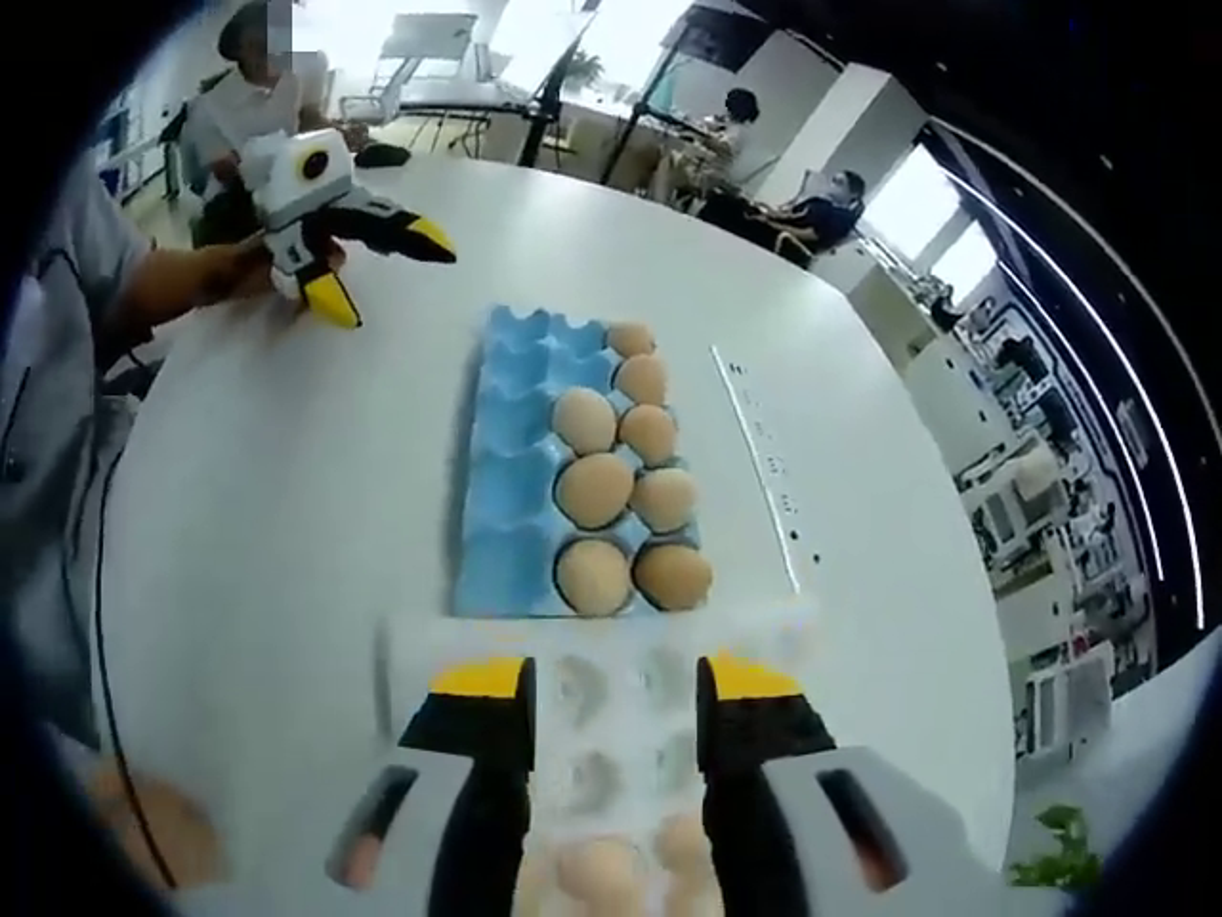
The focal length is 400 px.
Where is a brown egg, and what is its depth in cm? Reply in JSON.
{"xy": [673, 574], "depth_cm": 22.5}
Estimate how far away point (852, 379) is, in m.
0.694
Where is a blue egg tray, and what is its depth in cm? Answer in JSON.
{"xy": [537, 354], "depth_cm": 29.4}
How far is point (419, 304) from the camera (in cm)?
31.7
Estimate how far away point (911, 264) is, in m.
3.891
